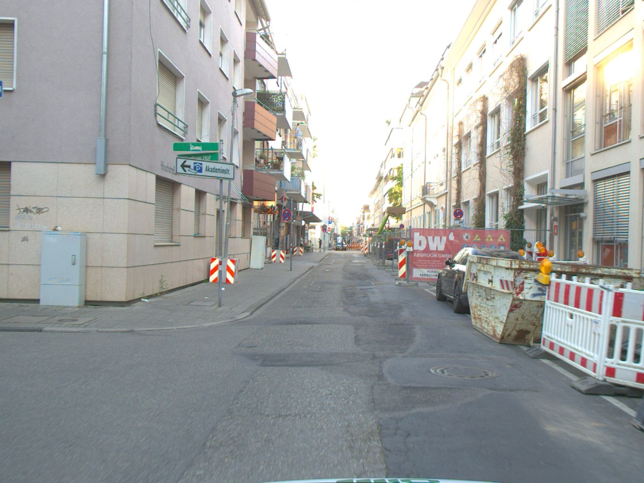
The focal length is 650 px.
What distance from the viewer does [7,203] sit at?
13234mm

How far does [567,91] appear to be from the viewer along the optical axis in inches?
833

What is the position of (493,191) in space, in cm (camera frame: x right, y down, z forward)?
(849, -234, 3183)

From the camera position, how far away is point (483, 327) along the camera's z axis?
438 inches

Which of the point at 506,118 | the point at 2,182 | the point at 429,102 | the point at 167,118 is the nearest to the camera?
the point at 2,182

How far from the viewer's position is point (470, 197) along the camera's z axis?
37.2 meters

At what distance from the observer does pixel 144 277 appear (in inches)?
572

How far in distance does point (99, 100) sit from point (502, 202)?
20668mm

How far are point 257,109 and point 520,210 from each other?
1168 centimetres

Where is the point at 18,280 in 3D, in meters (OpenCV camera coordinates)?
(-6.17, 0.76, 13.56)

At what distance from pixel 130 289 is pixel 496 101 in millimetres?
22846

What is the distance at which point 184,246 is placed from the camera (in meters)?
18.1

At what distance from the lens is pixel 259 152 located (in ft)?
114

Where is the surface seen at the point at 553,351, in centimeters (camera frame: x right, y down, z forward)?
(304, 138, 840)

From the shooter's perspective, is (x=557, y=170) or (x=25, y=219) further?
(x=557, y=170)

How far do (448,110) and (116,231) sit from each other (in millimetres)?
35258

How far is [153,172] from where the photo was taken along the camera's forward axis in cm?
1507

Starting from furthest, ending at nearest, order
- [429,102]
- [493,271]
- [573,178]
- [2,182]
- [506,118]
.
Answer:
1. [429,102]
2. [506,118]
3. [573,178]
4. [2,182]
5. [493,271]

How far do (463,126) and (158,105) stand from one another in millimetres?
28136

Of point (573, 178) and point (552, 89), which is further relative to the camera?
point (552, 89)

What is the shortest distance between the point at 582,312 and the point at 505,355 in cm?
148

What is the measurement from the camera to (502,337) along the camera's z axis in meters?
9.82

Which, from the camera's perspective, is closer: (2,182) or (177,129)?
(2,182)
